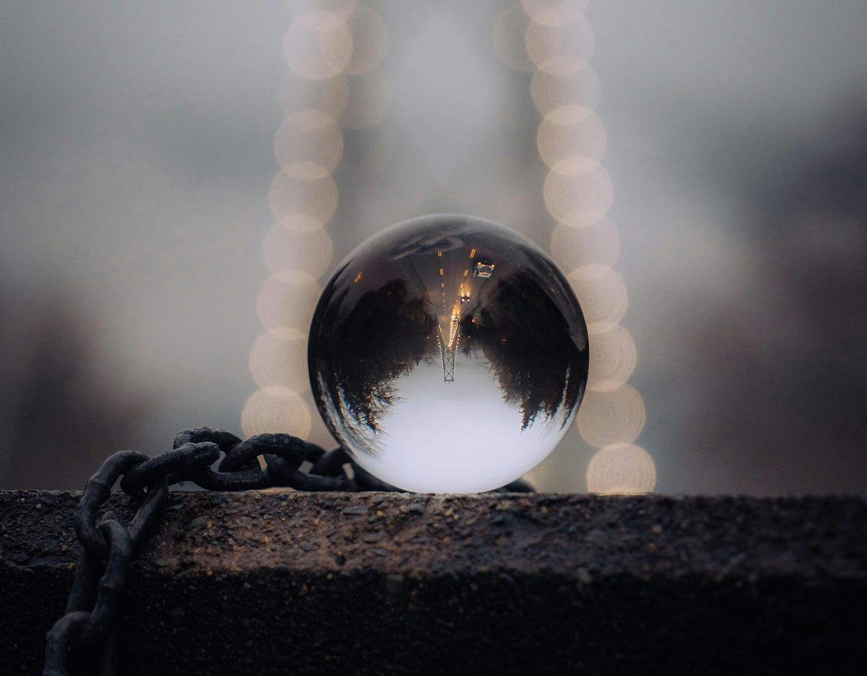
> Tell me if the crystal sphere at x=448, y=354 would slide into a 39 millimetres opening without touching the sides.
no
> Tell me the distance from the camera to the crystal sphere at x=448, y=354. Use millimetres. Leave out the unit.
166
